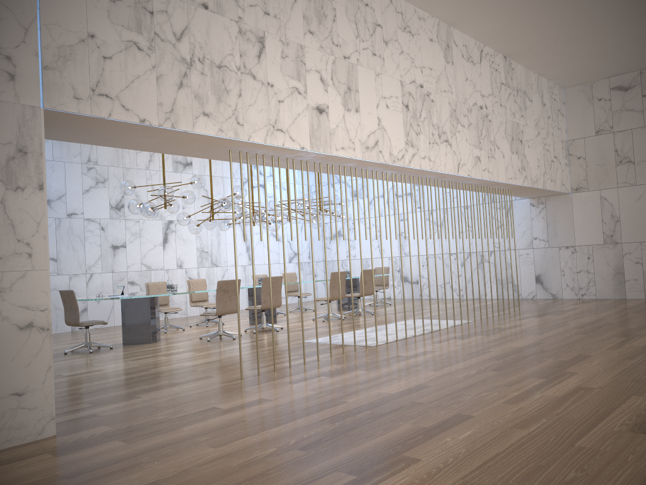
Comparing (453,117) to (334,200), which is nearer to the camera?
(334,200)

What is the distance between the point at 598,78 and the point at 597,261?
416cm

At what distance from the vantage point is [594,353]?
624 cm

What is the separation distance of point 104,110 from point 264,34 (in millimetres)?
2206

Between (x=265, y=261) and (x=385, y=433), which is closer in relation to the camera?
(x=385, y=433)

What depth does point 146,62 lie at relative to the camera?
16.4ft

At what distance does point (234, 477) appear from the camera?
10.4ft

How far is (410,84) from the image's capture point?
8268 millimetres

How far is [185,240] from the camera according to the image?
14.6m

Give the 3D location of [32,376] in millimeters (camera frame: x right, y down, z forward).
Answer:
(-2143, 989, 4127)

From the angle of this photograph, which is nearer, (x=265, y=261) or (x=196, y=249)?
(x=196, y=249)

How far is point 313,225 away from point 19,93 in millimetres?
8741

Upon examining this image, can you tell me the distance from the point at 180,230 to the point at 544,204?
30.0 feet

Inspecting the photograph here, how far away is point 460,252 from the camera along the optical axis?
1519 centimetres

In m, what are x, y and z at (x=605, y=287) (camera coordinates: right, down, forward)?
(6.44, 1.01, 12.76)

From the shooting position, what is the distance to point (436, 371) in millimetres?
5768

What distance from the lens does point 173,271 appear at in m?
14.3

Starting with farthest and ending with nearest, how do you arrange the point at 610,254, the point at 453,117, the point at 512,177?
the point at 610,254
the point at 512,177
the point at 453,117

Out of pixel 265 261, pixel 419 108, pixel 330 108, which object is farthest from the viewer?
pixel 265 261

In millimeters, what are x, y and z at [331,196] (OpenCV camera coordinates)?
(278, -1493, 18265)

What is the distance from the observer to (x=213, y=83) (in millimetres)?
5557

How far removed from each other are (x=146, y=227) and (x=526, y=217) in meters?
9.44

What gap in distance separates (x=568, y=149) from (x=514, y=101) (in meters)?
3.02
